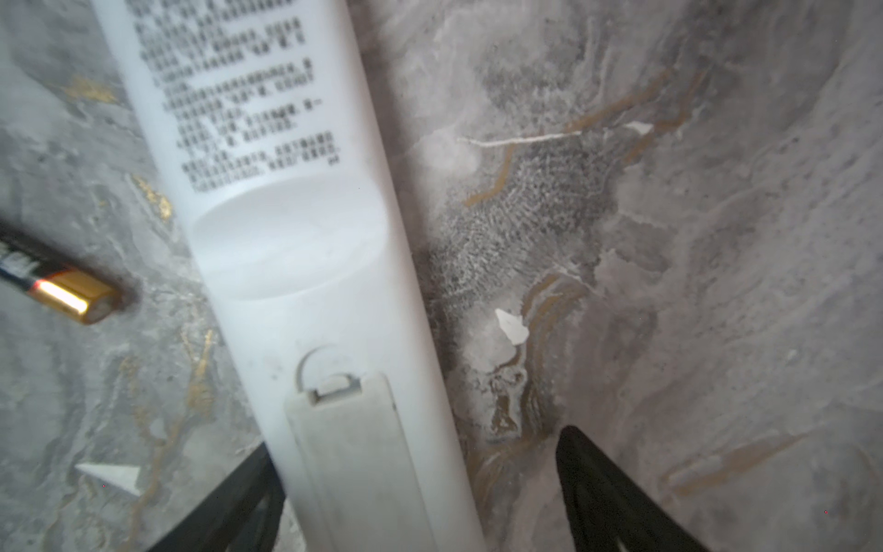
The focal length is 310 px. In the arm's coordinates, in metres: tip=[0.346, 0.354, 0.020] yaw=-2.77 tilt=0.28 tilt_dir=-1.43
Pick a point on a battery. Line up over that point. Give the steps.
Battery: at (65, 288)
Spot straight below the gripper: (418, 447)
Offset right in the picture ≈ -0.089 m
Offset up in the picture ≈ 0.049 m
Picture right, in the arm's axes = (cos(yaw), sin(yaw)) = (cos(-2.77), sin(-2.77)) = (-0.932, -0.363)
Picture up, in the arm's axes = (-sin(yaw), cos(yaw)) = (0.363, -0.932)
Move = offset right × picture right + offset up × picture up = -0.089 × (-0.932, -0.363) + 0.049 × (0.363, -0.932) = (0.101, -0.013) m
New position = tip + move = (0.346, 0.354) + (0.101, -0.013) = (0.447, 0.341) m
Distance to move = √(0.101² + (-0.013)²) = 0.102 m
Already lined up (within 0.02 m)? 0.102 ≥ 0.02, so no
